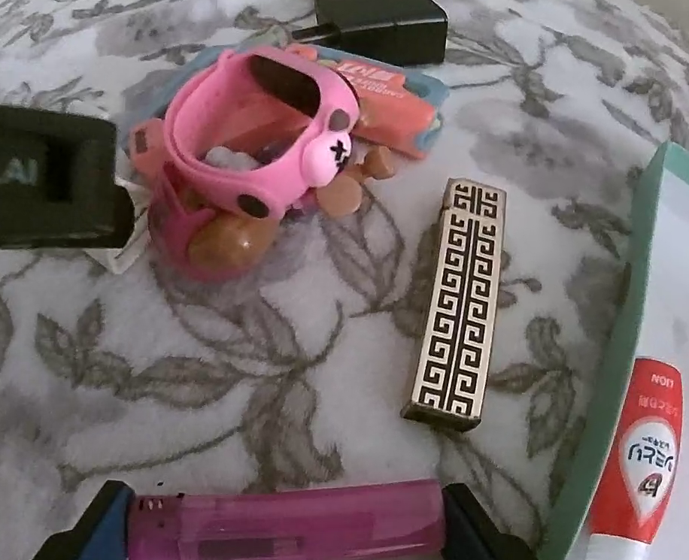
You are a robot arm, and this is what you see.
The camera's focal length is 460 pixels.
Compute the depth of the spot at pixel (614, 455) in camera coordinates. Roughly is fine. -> 4 inches
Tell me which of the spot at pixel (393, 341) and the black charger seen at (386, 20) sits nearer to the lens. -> the spot at pixel (393, 341)
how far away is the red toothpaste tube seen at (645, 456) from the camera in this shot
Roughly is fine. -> 4 inches
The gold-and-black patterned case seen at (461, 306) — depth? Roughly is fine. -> 5 inches
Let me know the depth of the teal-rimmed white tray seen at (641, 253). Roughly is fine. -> 5 inches
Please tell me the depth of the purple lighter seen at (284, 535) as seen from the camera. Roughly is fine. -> 4 inches
